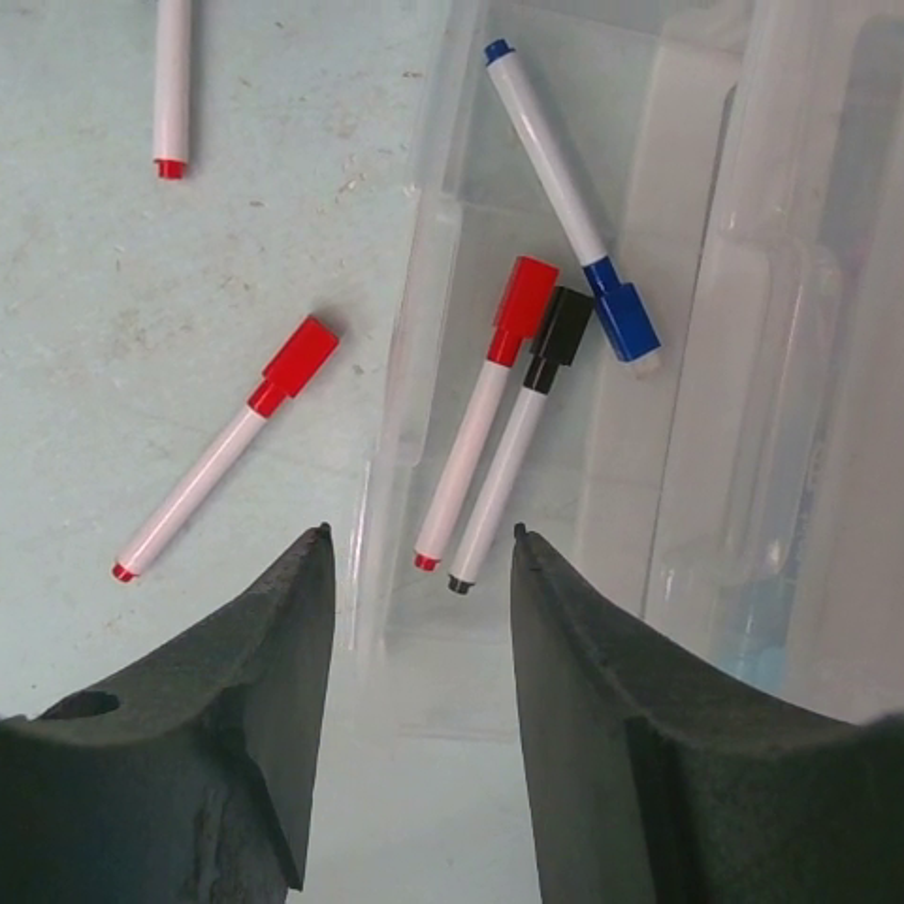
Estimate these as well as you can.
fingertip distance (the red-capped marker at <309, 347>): 121 mm
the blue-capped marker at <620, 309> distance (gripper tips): 139 mm
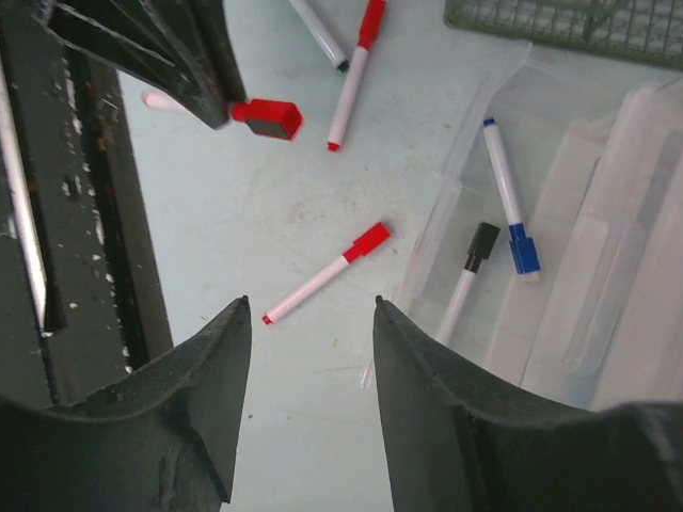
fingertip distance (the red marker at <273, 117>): 87 mm
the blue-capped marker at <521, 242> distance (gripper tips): 202 mm
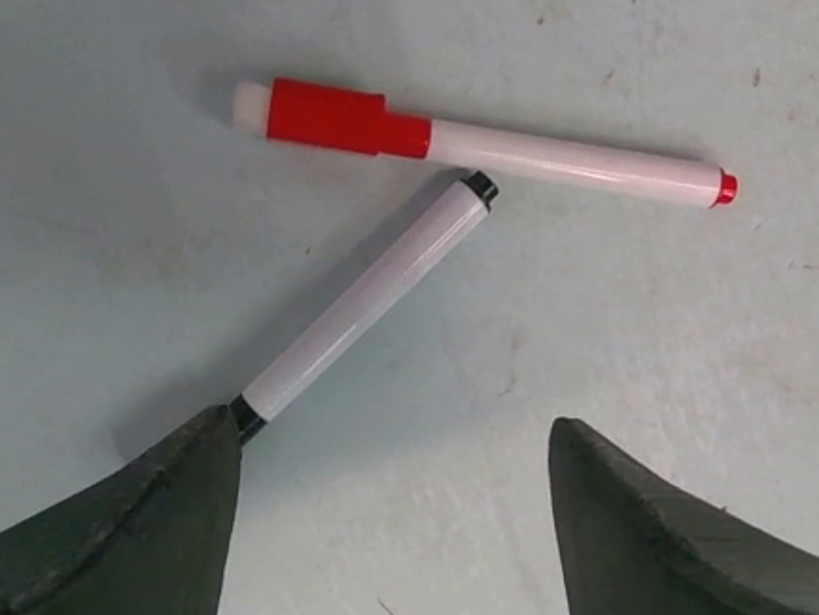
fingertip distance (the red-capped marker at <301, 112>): 67 mm
